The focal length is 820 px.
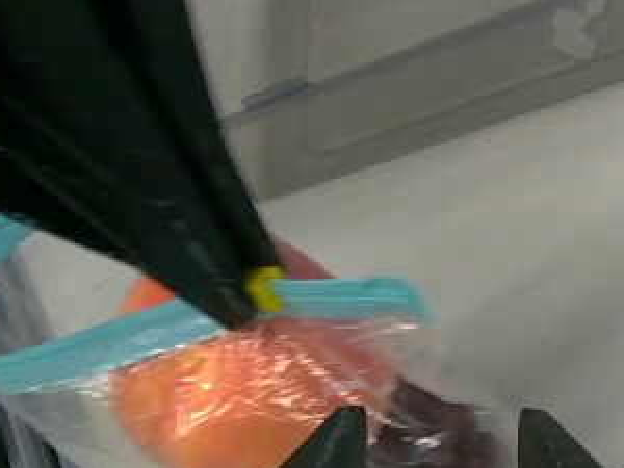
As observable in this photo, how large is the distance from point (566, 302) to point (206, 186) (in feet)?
0.75

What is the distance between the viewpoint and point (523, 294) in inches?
14.97

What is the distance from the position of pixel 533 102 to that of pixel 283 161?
0.480 ft

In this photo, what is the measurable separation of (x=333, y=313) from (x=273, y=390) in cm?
3.1

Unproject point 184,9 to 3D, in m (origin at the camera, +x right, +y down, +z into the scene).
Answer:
(-0.025, -0.045, 0.176)

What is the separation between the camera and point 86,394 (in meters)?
0.22

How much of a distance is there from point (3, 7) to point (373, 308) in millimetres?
89

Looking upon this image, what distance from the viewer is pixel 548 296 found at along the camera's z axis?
373mm

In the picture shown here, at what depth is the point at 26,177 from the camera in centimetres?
20.2

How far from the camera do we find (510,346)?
36.7 centimetres

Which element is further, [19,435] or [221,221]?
[19,435]

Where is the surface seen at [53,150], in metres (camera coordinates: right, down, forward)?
(-0.054, -0.017, 0.187)

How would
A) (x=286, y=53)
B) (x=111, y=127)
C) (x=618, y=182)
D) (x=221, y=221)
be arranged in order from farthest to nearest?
1. (x=286, y=53)
2. (x=618, y=182)
3. (x=221, y=221)
4. (x=111, y=127)

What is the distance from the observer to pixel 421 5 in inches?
21.83

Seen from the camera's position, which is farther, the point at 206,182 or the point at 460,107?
the point at 460,107

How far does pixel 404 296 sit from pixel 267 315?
41 mm

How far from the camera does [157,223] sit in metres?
0.18

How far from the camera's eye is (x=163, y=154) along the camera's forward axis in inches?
7.02

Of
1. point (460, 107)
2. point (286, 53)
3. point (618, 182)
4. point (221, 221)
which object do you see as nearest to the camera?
point (221, 221)

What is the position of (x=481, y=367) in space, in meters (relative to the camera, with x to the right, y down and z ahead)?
(0.078, 0.061, 0.369)

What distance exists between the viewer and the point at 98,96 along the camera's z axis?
16.6cm

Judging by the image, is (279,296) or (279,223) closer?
(279,296)

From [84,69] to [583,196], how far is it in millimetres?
294
